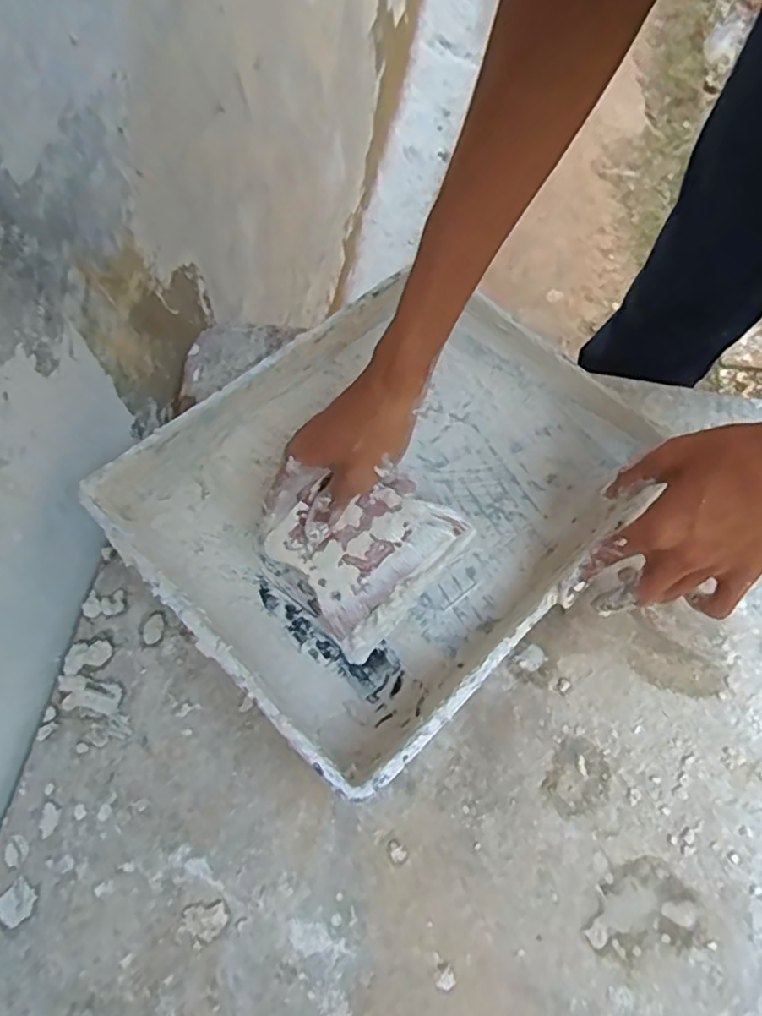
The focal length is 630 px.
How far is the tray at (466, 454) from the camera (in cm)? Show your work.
Edges: (211, 658), (539, 337)
Physical size ~ 34.3 cm
Size in the image = sqrt((539 - 211)**2 + (658 - 337)**2) = 459 px
Depth = focal length * physical size / size in the image = 630 * 34.3 / 459 = 47.1 cm
